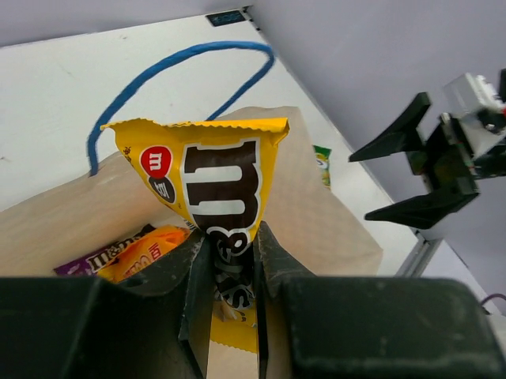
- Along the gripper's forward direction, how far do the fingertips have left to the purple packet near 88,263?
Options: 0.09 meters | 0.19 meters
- 0.09 meters
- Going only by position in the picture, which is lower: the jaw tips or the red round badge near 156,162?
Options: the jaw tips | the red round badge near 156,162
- the jaw tips
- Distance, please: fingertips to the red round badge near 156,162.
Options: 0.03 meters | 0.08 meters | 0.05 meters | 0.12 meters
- 0.05 meters
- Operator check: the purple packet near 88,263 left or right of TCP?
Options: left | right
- left
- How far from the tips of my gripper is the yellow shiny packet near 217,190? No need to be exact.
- 0.04 meters
